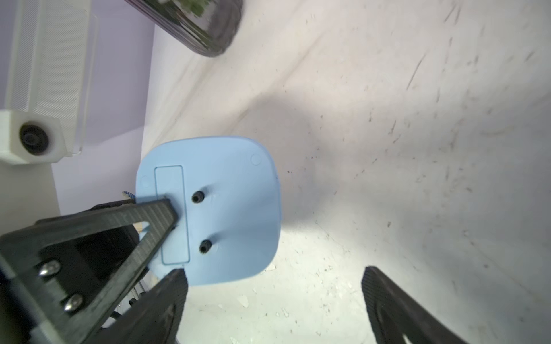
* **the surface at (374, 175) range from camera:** 12.8 cm
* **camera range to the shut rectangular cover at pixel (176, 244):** 11.9 cm
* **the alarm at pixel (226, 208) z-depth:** 11.8 cm
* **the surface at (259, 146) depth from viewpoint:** 11.8 cm
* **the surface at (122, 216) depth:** 11.0 cm
